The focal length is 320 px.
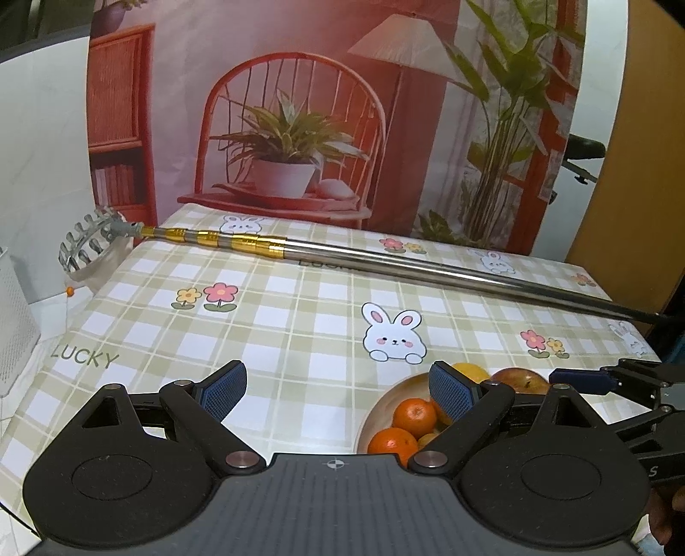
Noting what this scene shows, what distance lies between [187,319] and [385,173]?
553mm

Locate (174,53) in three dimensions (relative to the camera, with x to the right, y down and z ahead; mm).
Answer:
(-348, -504, 479)

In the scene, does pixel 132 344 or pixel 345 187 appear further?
pixel 345 187

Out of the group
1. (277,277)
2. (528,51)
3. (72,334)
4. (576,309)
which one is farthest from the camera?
(528,51)

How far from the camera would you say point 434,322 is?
38.0 cm

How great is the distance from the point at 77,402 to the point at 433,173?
0.774 metres

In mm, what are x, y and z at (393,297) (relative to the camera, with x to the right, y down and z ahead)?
(72, 11, 410)

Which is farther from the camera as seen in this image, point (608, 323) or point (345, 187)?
point (345, 187)

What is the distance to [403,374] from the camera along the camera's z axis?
1.010ft

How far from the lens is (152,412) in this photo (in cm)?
8.3

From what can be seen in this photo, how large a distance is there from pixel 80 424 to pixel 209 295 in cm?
31.1

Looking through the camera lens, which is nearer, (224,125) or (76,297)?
(224,125)

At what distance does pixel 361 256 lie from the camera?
43.9 centimetres

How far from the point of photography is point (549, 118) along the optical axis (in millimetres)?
596

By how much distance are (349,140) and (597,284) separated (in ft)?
2.190

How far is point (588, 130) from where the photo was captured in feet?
2.588

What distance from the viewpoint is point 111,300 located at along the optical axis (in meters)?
0.322

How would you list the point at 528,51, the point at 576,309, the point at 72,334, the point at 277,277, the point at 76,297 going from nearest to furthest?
the point at 72,334
the point at 277,277
the point at 576,309
the point at 528,51
the point at 76,297

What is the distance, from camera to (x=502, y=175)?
69.4 centimetres

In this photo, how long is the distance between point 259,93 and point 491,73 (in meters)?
0.523

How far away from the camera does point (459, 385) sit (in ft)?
0.362

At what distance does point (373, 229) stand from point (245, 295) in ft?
1.592

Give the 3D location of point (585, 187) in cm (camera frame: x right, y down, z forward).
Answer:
(85.8, -35.3, 82.2)
